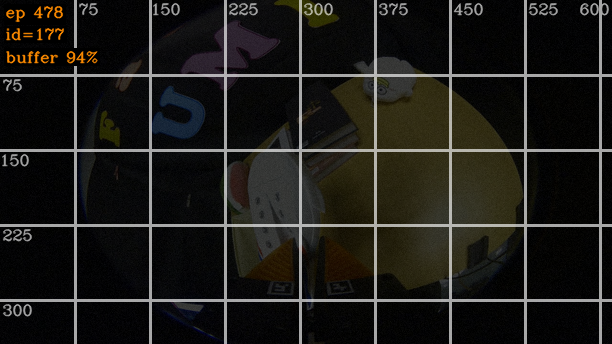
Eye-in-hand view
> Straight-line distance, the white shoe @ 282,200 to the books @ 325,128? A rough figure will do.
The white shoe @ 282,200 and the books @ 325,128 are 26 centimeters apart.
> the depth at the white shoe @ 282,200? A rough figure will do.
The white shoe @ 282,200 sits 15 centimeters from the camera.
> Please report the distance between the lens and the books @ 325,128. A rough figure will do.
The distance between the lens and the books @ 325,128 is 35 centimeters.
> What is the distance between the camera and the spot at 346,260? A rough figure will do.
The image puts the spot at 346,260 at a depth of 10 centimeters.
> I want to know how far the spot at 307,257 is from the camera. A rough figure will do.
From the viewpoint of this photo, the spot at 307,257 is 12 centimeters away.
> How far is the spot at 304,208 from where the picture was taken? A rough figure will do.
The camera is separated from the spot at 304,208 by 14 centimeters.
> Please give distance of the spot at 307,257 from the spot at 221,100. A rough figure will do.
A straight line from the spot at 307,257 to the spot at 221,100 would be 76 centimeters long.
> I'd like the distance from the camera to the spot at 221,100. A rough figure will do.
Looking through the camera, the spot at 221,100 is about 55 centimeters away.
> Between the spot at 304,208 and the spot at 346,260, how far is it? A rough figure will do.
The straight-line distance between the spot at 346,260 and the spot at 304,208 is 6 centimeters.
